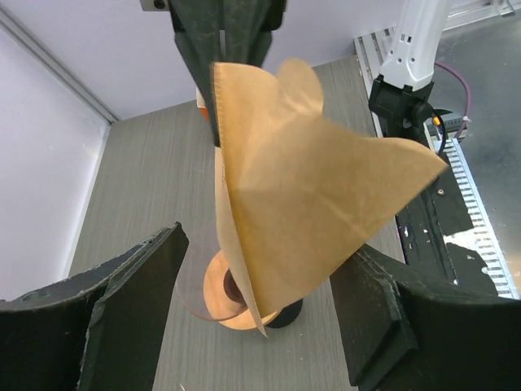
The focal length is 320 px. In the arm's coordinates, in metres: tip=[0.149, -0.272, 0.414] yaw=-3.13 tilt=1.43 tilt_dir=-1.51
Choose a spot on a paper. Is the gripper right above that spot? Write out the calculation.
Paper: pixel (310, 187)
Going straight down, the gripper lands at: (352, 339)
Error right in the image ≈ 0.037 m, ignoring height (the point only appears left of the landing spot because of the viewpoint)
Error up in the image ≈ -0.012 m, ignoring height (the point only appears above the landing spot because of the viewpoint)
Image right, in the arm's axes = (cos(yaw), sin(yaw)) = (cos(-3.13), sin(-3.13)) = (-1.000, -0.012)
Image up, in the arm's axes = (-sin(yaw), cos(yaw)) = (0.012, -1.000)
Move = error right × image right + error up × image up = 0.037 × (-1.000, -0.012) + (-0.012) × (0.012, -1.000) = (-0.037, 0.012) m
Goal = tip + move = (0.149, -0.272) + (-0.037, 0.012) = (0.112, -0.260) m
Distance to move = √((-0.037)² + 0.012²) = 0.039 m
Lined up (within 0.02 m)? 0.039 ≥ 0.02, so no
